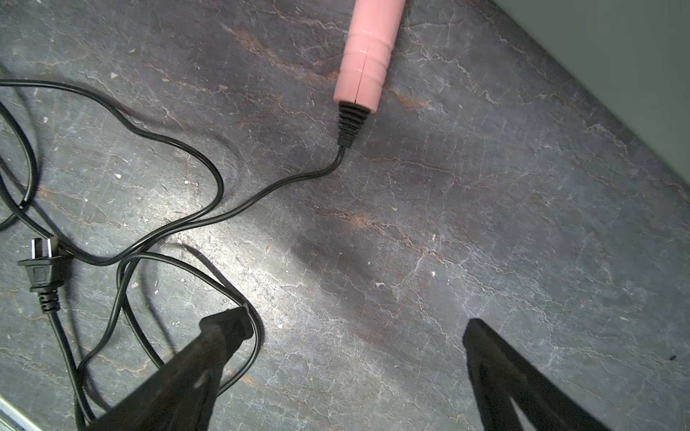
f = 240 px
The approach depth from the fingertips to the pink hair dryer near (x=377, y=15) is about 134 mm.
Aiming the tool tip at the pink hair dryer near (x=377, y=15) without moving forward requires 23 mm right and 123 mm up.
